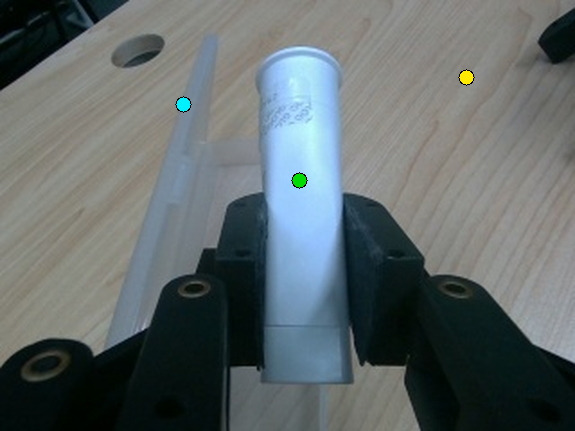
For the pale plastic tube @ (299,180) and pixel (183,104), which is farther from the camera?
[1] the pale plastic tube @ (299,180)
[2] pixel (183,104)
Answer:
2
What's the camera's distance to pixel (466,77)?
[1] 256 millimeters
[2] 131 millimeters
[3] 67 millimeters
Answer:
1
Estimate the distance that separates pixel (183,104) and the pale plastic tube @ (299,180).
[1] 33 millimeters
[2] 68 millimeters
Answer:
2
